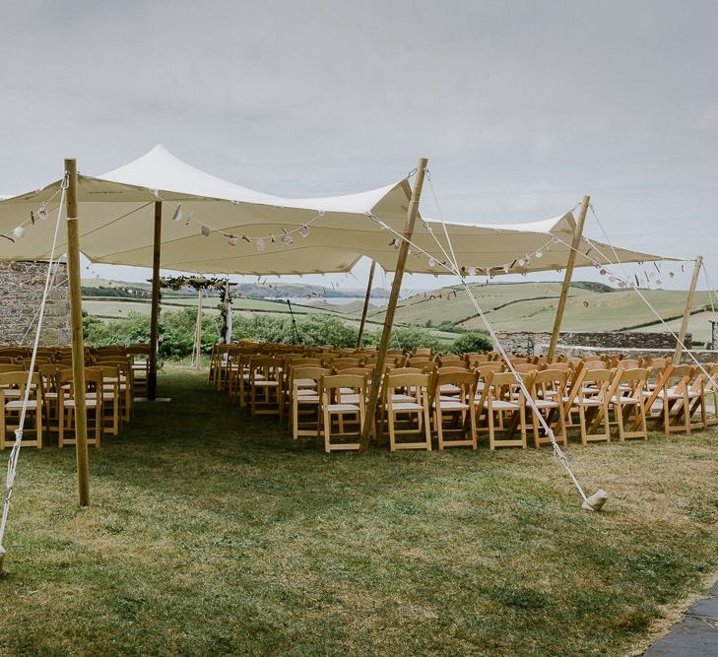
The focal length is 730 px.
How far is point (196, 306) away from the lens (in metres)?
22.8

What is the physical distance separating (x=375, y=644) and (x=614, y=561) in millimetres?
1851

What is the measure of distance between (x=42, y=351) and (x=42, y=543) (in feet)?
22.7

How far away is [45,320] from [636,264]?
13.6 m

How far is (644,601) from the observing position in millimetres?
3809

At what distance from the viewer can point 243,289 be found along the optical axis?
64.9 feet

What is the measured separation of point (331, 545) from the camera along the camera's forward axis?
181 inches

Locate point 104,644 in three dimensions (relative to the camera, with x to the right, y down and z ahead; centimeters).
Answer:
(-110, 137, 319)

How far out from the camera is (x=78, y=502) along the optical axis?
5.37 metres

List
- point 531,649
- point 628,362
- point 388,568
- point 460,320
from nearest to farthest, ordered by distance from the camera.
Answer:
point 531,649 → point 388,568 → point 628,362 → point 460,320

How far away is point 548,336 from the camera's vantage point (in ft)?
65.2

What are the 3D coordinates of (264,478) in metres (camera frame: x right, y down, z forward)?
(-0.82, 1.29, 6.34)

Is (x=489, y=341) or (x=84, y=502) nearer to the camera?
(x=84, y=502)

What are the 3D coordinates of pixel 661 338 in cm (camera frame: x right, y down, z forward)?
(805, 26, 1953)

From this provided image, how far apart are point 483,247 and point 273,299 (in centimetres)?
788

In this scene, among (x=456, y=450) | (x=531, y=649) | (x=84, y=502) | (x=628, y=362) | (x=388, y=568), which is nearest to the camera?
(x=531, y=649)

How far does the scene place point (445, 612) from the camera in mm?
3627

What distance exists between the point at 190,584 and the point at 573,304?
2614 centimetres

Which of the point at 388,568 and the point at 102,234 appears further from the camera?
the point at 102,234

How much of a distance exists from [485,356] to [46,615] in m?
8.21

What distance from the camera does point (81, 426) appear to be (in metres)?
5.41

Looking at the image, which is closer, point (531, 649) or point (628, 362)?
point (531, 649)

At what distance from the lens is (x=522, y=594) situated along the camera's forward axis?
386cm
